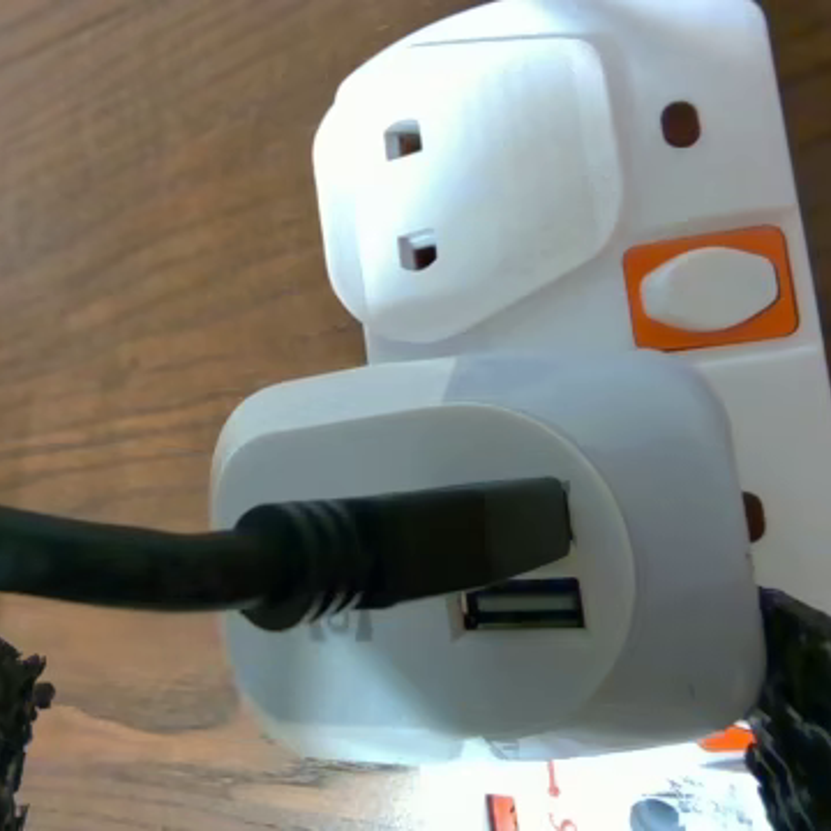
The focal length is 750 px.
**Question:** distance left right from fingers to the white adapter at x=615, y=665? Roughly is fine.
**Answer:** 3 cm right

